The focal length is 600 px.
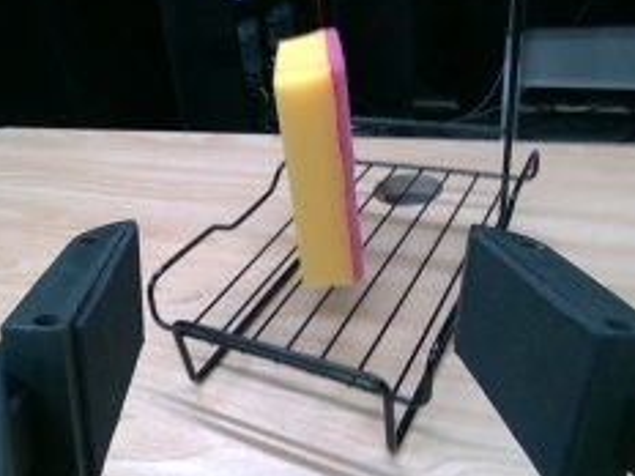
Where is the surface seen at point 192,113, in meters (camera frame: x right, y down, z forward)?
(-0.397, -0.395, 1.861)

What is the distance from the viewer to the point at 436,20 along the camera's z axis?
71.14 inches

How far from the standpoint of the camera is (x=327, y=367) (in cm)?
24.1

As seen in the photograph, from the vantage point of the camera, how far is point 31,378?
0.221 ft

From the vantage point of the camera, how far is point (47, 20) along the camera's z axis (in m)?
1.391

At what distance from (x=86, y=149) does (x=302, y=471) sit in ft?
1.530

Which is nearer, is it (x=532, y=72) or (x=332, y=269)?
(x=332, y=269)

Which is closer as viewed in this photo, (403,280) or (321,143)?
(321,143)

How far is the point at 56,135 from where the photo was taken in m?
0.658

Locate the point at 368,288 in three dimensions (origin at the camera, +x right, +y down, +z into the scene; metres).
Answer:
(0.029, 0.030, 0.352)

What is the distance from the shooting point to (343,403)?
283 mm

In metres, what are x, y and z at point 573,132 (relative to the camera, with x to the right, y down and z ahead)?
(0.747, -0.310, 1.847)

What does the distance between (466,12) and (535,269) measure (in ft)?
6.011

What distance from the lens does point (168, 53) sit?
5.847ft

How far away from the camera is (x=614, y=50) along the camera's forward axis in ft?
4.800

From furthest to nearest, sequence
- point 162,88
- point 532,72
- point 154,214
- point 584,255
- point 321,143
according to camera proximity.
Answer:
1. point 162,88
2. point 532,72
3. point 154,214
4. point 584,255
5. point 321,143

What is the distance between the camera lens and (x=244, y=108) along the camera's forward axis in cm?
177.6

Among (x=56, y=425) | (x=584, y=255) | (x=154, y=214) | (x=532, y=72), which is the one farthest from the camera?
(x=532, y=72)

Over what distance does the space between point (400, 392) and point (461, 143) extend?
0.258 metres

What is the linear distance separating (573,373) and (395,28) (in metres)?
1.758

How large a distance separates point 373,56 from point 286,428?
64.41 inches

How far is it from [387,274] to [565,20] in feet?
4.468

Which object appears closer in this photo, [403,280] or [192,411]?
[192,411]
